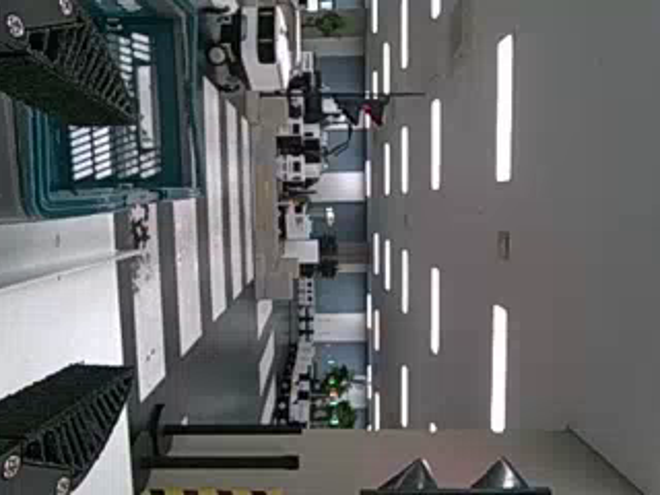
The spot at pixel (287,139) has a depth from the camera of 910 cm.
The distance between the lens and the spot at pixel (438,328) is 650 cm.
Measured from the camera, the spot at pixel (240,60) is 417 cm away.
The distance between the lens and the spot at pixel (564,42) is 314 cm.
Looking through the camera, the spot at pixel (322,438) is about 300 cm away.
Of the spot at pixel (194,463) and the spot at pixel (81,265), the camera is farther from the spot at pixel (194,463).
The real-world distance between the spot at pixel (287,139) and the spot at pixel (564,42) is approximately 650 cm.
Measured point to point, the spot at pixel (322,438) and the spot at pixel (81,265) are 280 cm apart.
